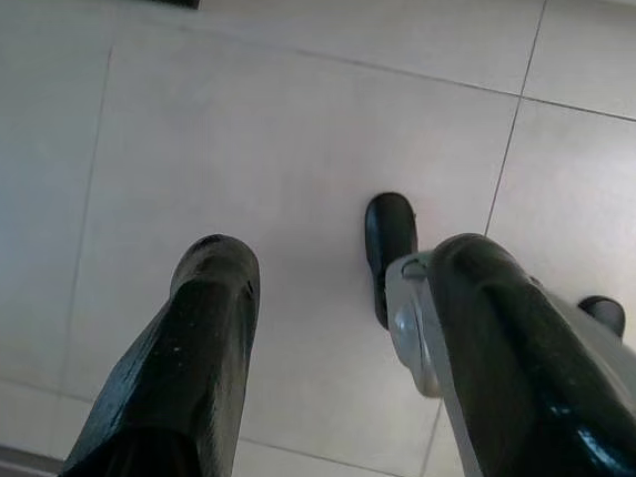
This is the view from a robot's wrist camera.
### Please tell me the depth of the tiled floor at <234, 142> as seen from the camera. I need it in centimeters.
63.1 cm

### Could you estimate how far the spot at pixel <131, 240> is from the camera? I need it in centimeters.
65.6 cm

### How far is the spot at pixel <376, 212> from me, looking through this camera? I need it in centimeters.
60.1 cm

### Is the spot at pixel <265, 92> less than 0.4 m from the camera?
no

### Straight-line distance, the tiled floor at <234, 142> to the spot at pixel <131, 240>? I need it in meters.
0.208 m

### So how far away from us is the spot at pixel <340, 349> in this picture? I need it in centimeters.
65.1 cm

